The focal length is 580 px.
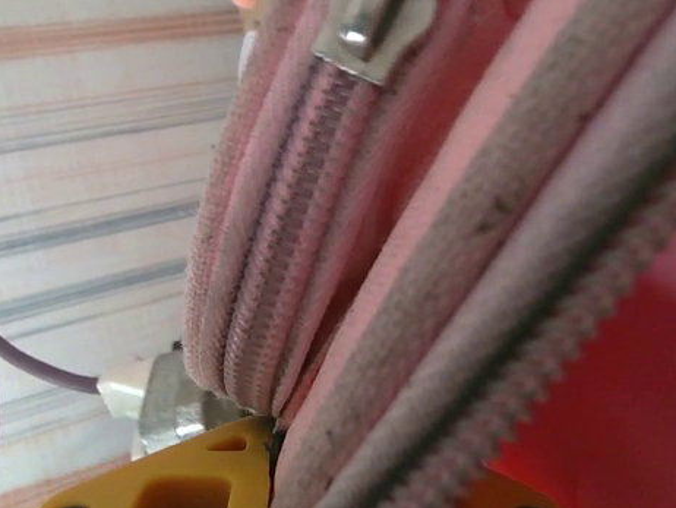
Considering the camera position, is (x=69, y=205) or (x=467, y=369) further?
(x=69, y=205)

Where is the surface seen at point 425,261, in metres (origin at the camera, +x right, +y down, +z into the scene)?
(0.008, 0.001, 0.053)

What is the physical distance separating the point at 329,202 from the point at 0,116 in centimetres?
67.9

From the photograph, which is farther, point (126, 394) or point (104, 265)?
point (104, 265)

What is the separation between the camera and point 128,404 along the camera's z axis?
0.21 metres

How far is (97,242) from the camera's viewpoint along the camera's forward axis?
2.219 feet

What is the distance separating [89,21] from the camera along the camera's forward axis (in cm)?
64.5

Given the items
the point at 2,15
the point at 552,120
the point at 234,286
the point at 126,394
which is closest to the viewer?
the point at 552,120

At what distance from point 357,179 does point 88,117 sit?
26.63 inches

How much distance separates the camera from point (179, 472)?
0.233 feet

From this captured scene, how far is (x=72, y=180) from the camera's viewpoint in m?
0.66

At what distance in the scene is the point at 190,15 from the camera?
2.286 feet

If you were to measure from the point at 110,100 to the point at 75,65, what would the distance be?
0.06m

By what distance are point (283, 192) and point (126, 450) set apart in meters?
0.74

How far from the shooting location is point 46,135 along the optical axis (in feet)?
2.09

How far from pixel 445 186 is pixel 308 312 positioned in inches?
1.17

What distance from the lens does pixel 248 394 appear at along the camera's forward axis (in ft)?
0.26

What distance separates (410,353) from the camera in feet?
0.18

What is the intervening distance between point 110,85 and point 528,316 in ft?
2.33

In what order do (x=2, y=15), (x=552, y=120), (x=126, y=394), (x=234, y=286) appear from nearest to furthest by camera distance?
(x=552, y=120) < (x=234, y=286) < (x=126, y=394) < (x=2, y=15)

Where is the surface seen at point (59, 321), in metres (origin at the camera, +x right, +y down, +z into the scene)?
(-0.332, 0.080, 0.666)

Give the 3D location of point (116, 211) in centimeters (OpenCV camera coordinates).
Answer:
(-27.0, -5.2, 68.2)

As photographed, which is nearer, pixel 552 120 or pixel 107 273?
pixel 552 120
